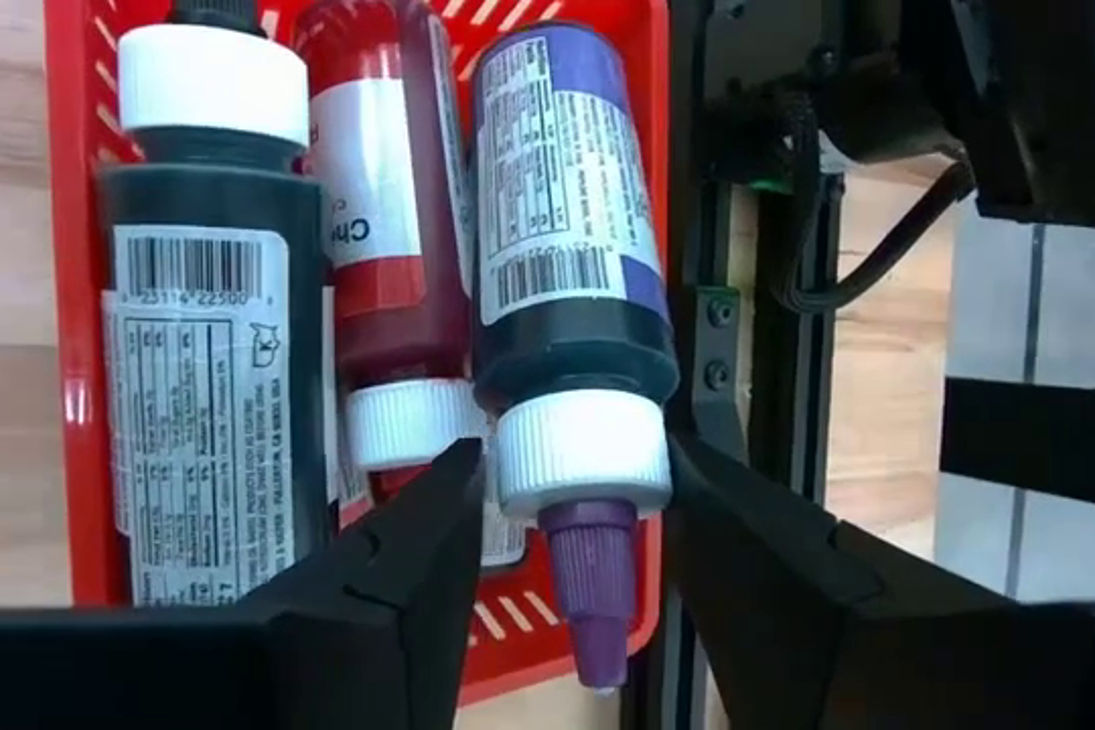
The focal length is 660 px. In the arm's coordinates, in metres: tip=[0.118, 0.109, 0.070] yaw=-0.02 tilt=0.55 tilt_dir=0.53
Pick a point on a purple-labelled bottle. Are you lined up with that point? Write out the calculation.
Purple-labelled bottle: at (570, 305)
Going straight down, the gripper lands at: (592, 472)
Gap right in the image ≈ -0.008 m
Gap up in the image ≈ 0.028 m
Image right, in the arm's axes = (cos(yaw), sin(yaw)) = (cos(-0.02), sin(-0.02)) = (1.000, -0.020)
Image up, in the arm's axes = (-sin(yaw), cos(yaw)) = (0.020, 1.000)
Move = gap right × image right + gap up × image up = -0.008 × (1.000, -0.020) + 0.028 × (0.020, 1.000) = (-0.007, 0.028) m
Target = tip + move = (0.118, 0.109) + (-0.007, 0.028) = (0.111, 0.137) m
Length of the move = √((-0.007)² + 0.028²) = 0.029 m
Lined up (within 0.02 m)? 0.029 ≥ 0.02, so no
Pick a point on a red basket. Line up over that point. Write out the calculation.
Red basket: at (67, 305)
Going straight down, the gripper lands at: (592, 472)
Gap right in the image ≈ -0.076 m
Gap up in the image ≈ 0.026 m
Image right, in the arm's axes = (cos(yaw), sin(yaw)) = (cos(-0.02), sin(-0.02)) = (1.000, -0.020)
Image up, in the arm's axes = (-sin(yaw), cos(yaw)) = (0.020, 1.000)
Move = gap right × image right + gap up × image up = -0.076 × (1.000, -0.020) + 0.026 × (0.020, 1.000) = (-0.075, 0.028) m
Target = tip + move = (0.118, 0.109) + (-0.075, 0.028) = (0.043, 0.137) m
Length of the move = √((-0.075)² + 0.028²) = 0.080 m
Lined up before the move (within 0.02 m)? 0.080 ≥ 0.02, so no
